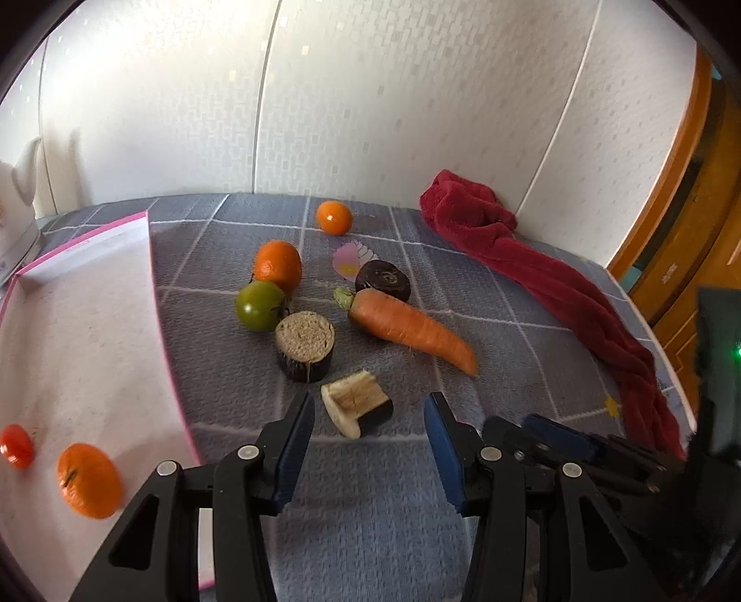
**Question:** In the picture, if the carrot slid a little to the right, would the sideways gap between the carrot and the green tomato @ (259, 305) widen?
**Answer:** yes

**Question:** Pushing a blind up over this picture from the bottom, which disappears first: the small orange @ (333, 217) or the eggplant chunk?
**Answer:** the eggplant chunk

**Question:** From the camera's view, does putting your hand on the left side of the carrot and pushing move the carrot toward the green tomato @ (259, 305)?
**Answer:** no

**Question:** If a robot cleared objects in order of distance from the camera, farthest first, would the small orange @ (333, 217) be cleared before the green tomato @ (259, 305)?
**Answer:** yes

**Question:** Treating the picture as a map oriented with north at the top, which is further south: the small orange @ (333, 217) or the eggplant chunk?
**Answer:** the eggplant chunk

